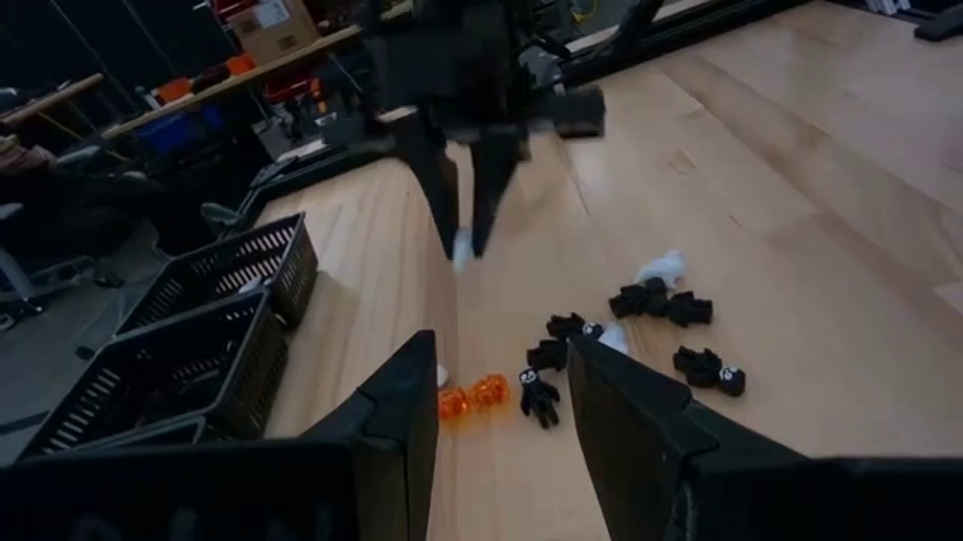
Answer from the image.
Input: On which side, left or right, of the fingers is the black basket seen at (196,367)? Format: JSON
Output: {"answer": "left"}
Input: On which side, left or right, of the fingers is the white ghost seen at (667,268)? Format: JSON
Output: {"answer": "right"}
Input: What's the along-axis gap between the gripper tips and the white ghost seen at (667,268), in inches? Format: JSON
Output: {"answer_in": 7.3}
